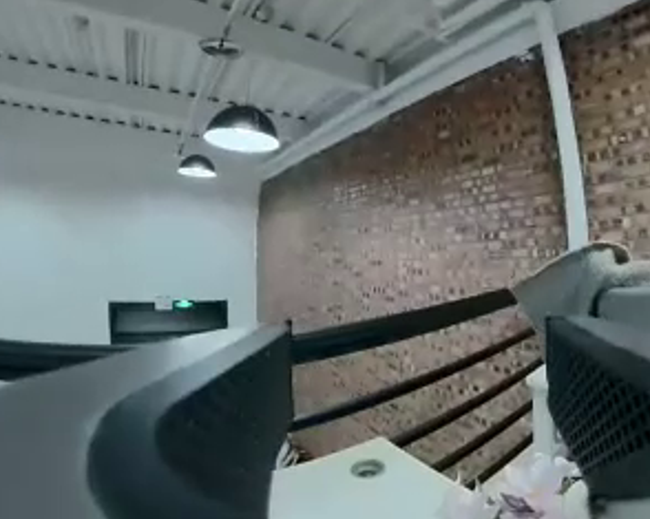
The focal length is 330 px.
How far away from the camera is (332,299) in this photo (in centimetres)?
399.8

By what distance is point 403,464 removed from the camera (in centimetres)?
65.7

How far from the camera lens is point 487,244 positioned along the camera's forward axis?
201.3 centimetres

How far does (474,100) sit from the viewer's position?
2.002 metres

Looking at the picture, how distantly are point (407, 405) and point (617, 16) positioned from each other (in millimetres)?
3258

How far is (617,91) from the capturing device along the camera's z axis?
1.110 metres

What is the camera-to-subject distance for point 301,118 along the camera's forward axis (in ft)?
15.713

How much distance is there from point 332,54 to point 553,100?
215.5 cm

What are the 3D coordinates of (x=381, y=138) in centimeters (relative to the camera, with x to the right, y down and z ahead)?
(51.6, -117.3, 307.4)

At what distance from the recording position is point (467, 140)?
2.094 metres

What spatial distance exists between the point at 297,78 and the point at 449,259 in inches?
105.69

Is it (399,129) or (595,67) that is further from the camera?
(399,129)

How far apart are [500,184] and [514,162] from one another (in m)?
0.171

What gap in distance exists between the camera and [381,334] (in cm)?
101.8

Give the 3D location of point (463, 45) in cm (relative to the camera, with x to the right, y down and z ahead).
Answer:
(91.1, -148.5, 185.2)

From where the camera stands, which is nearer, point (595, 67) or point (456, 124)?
point (595, 67)

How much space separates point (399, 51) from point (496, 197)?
188.6 centimetres

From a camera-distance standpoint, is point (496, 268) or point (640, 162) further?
point (496, 268)

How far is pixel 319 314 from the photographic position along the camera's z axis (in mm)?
4315

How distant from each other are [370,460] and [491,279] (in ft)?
5.426

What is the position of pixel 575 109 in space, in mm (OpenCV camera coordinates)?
(1359, -779, 1346)

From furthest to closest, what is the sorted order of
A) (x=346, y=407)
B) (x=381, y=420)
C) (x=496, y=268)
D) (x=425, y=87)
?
(x=381, y=420) → (x=425, y=87) → (x=496, y=268) → (x=346, y=407)

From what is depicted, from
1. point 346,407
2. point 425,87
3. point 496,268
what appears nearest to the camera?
point 346,407
